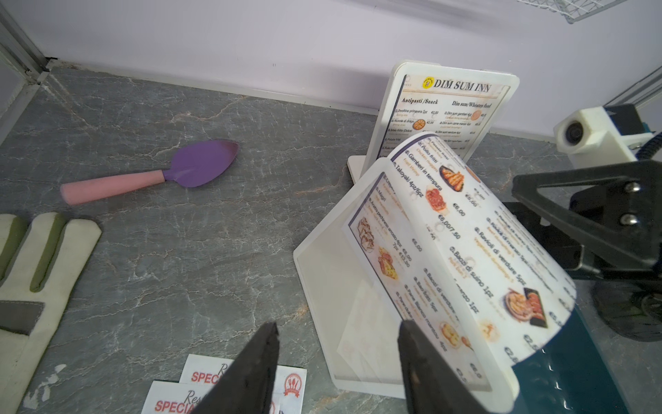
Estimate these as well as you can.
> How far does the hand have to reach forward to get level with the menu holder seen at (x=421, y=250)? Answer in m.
0.068 metres.
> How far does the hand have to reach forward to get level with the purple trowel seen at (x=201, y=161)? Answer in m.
0.293 metres.
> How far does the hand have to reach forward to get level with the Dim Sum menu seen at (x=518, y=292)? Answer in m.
0.041 metres.
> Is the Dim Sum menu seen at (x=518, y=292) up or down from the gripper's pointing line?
Down.
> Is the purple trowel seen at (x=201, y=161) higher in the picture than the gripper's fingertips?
Yes.
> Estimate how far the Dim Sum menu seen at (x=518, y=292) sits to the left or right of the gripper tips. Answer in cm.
Right 11.2 centimetres.
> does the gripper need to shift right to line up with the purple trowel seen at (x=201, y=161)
No.
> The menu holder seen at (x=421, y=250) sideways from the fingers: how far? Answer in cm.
Right 6.1 centimetres.
